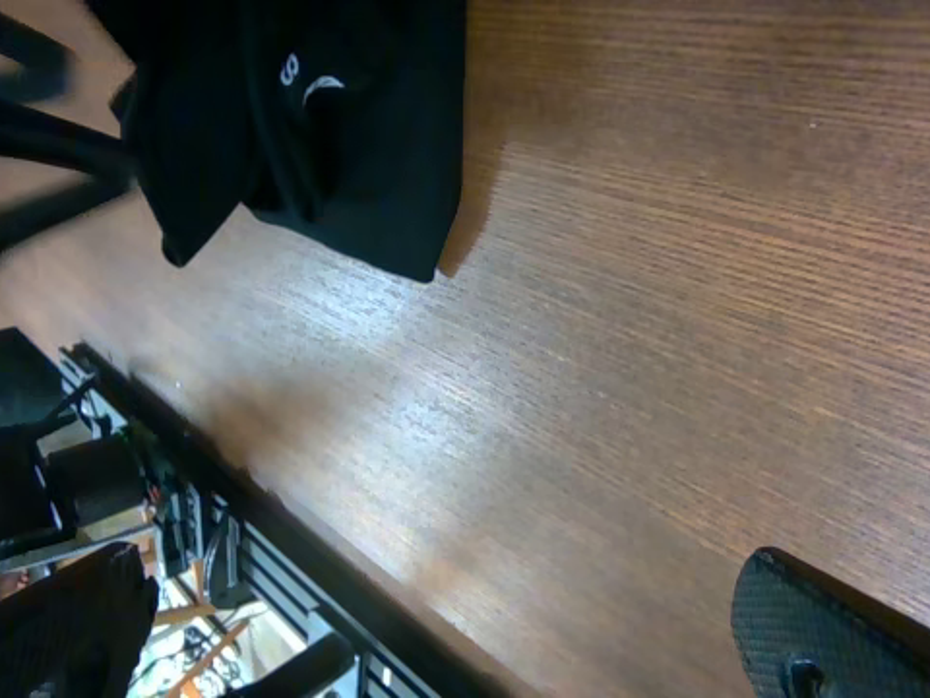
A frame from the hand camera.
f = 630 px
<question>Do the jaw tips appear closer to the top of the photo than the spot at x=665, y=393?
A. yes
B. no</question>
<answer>B. no</answer>
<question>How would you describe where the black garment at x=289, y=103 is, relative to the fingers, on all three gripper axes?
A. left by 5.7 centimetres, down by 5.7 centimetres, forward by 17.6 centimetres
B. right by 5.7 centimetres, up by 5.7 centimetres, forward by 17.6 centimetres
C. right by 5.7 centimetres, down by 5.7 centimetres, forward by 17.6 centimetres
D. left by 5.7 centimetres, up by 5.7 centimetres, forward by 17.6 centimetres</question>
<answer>D. left by 5.7 centimetres, up by 5.7 centimetres, forward by 17.6 centimetres</answer>
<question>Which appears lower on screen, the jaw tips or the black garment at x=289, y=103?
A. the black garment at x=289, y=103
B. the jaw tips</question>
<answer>B. the jaw tips</answer>
